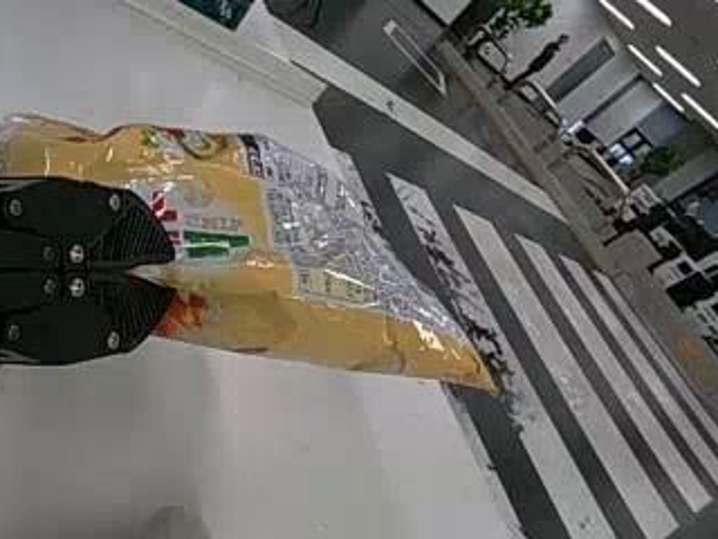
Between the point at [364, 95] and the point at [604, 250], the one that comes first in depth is the point at [364, 95].
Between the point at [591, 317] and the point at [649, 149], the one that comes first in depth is the point at [591, 317].
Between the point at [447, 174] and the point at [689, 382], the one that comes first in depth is the point at [447, 174].
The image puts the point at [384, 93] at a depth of 4.07 meters.
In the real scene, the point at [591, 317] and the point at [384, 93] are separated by 2.56 meters, point to point.
